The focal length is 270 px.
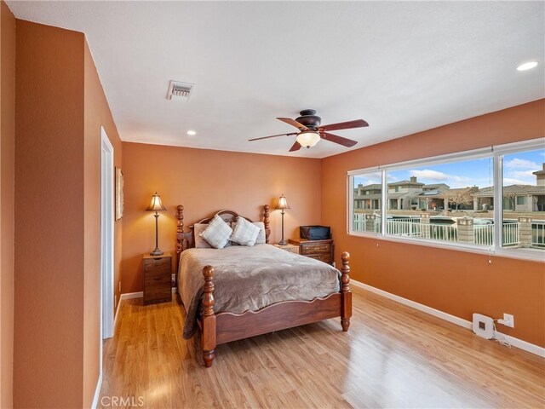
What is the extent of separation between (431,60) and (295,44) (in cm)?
101

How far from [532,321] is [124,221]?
5.23 m

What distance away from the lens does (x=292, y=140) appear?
4273 mm

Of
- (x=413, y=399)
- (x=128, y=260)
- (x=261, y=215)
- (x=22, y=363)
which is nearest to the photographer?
(x=22, y=363)

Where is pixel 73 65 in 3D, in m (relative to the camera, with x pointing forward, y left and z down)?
(1.62, 1.20, -0.84)

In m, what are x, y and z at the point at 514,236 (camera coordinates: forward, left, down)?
(2.86, -2.57, 0.34)

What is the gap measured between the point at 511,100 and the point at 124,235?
203 inches

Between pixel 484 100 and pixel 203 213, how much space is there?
13.5ft

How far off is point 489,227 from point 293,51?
2954 millimetres

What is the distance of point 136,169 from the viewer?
434 centimetres

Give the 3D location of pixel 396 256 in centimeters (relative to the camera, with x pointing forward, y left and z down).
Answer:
(415, -191, 79)

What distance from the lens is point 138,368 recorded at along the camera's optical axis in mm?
2408

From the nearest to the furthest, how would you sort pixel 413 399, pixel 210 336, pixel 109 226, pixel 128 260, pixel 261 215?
pixel 413 399, pixel 210 336, pixel 109 226, pixel 128 260, pixel 261 215

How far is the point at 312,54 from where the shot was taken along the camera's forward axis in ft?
6.05

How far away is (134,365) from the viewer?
96.7 inches

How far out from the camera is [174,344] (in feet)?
9.31

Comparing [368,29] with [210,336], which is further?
[210,336]

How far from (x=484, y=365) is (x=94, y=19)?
13.0 ft

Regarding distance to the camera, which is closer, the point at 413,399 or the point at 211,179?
the point at 413,399

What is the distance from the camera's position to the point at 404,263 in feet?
13.1

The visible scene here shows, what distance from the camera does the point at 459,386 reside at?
219cm

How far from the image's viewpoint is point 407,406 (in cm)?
199

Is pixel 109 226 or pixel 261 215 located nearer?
pixel 109 226
